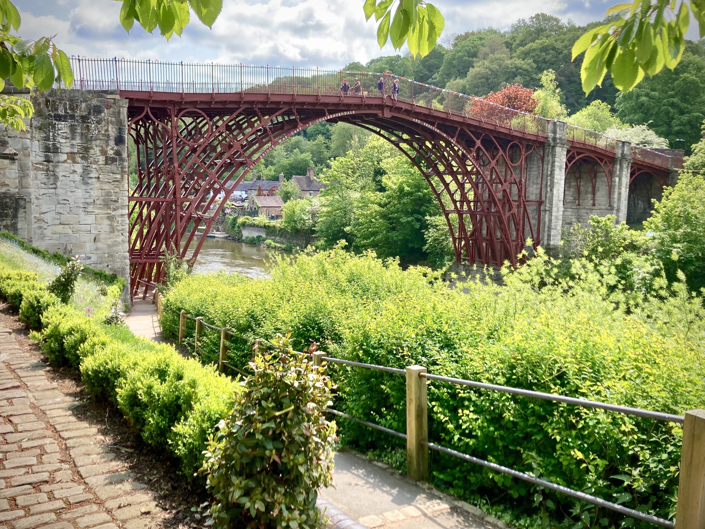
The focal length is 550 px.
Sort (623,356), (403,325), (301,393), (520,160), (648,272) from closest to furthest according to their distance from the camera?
(301,393) < (623,356) < (403,325) < (648,272) < (520,160)

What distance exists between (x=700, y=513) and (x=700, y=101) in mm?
44538

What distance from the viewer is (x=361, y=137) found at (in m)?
63.7

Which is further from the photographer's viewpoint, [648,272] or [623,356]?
[648,272]

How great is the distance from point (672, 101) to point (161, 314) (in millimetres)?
40332

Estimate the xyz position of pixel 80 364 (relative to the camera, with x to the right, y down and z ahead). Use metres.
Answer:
(-2.85, 1.05, 5.71)

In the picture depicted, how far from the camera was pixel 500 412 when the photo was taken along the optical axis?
173 inches

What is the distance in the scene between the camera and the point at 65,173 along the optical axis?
14.5 meters

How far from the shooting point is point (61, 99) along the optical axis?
14240 millimetres

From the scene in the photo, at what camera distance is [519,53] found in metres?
54.2

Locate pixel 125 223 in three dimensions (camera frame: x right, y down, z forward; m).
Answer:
(-6.46, -1.17, 15.50)

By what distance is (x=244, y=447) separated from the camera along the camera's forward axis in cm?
277

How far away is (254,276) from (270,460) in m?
29.8

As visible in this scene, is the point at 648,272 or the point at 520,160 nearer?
the point at 648,272

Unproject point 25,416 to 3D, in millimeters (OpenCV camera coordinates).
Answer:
(-2711, 1261, 4520)

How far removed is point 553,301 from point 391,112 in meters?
15.1

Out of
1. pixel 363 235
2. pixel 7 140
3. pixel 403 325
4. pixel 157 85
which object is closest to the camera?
pixel 403 325

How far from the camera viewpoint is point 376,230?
113ft

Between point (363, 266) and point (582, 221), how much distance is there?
24777 mm

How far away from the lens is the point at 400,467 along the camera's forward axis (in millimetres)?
4795

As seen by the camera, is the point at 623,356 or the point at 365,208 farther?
the point at 365,208

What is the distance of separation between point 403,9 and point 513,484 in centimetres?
349

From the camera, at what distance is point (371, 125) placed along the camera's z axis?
2324 centimetres
